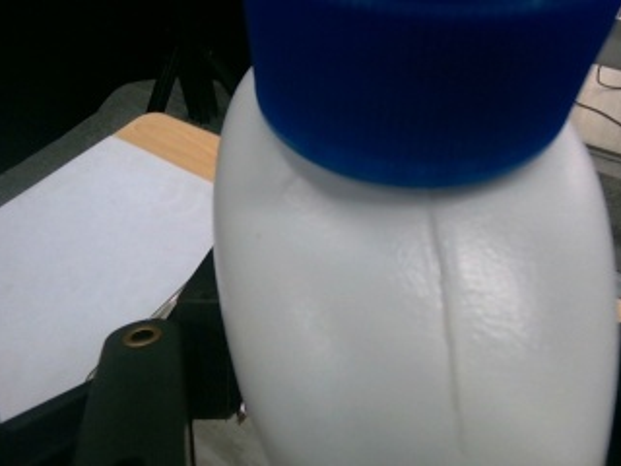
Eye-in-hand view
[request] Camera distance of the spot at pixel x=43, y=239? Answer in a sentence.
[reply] Its depth is about 0.381 metres.
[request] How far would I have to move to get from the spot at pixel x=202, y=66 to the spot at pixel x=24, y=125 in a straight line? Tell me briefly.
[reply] Roughly 0.593 metres.
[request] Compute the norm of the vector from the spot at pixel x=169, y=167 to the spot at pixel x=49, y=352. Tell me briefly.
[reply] Roughly 0.203 metres in a straight line.
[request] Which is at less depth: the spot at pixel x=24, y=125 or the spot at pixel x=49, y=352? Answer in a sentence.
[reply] The closer one is the spot at pixel x=49, y=352.
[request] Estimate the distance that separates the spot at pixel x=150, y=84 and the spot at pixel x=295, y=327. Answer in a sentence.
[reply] It's about 1.863 metres.
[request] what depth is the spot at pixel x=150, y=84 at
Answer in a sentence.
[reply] That's 1.707 metres.
